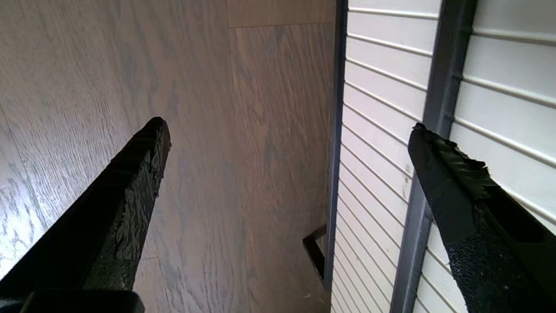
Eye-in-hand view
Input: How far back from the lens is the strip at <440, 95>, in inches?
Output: Approximately 7 in.
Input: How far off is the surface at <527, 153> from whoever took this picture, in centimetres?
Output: Approximately 14 cm.
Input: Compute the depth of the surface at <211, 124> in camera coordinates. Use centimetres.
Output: Approximately 41 cm.
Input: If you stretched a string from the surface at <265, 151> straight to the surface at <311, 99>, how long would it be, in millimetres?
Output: Approximately 93 mm.
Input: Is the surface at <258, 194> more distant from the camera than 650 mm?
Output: No.
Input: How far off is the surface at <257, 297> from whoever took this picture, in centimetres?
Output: Approximately 57 cm.
